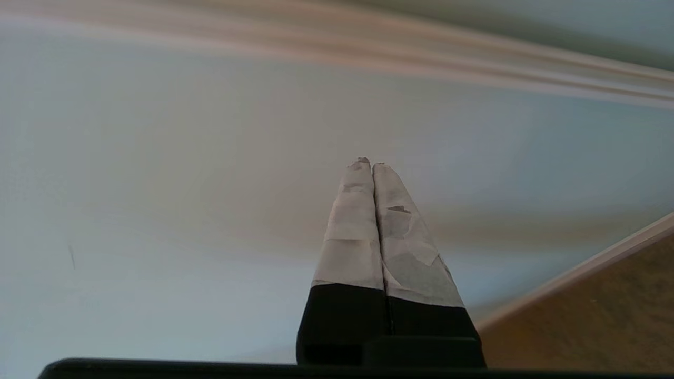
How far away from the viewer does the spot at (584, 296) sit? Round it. 31 inches
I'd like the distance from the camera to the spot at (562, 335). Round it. 33 inches
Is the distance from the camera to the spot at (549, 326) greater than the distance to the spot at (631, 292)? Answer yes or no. Yes
